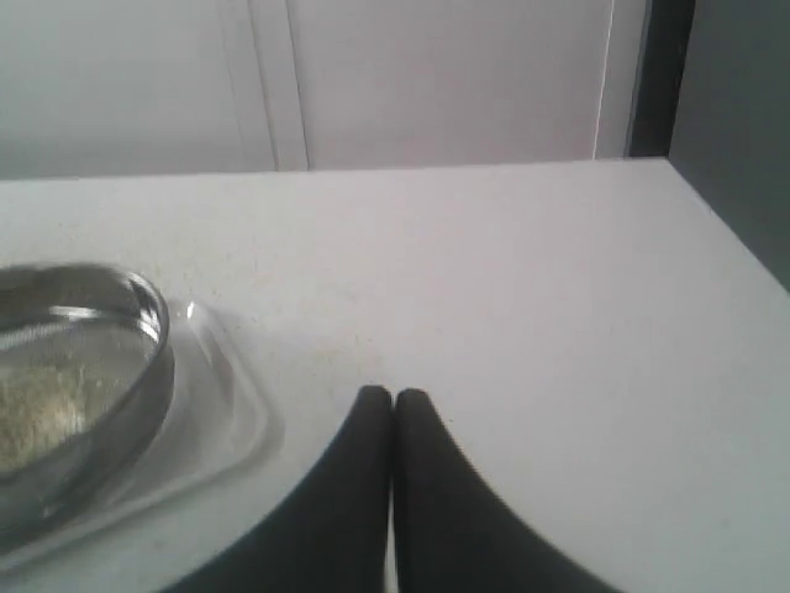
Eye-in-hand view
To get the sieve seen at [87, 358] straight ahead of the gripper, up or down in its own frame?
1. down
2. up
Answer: 1.
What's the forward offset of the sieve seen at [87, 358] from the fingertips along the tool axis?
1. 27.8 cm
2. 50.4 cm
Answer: 1.
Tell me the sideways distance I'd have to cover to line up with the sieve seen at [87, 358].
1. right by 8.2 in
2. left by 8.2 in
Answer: 2.
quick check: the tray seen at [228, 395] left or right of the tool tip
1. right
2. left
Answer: 2.
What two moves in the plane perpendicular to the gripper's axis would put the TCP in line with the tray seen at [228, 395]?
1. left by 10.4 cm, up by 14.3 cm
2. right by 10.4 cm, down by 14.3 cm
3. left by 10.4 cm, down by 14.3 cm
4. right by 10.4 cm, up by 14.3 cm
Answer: 3.
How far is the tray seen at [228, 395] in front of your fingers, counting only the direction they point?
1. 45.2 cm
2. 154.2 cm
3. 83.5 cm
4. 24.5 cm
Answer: 4.
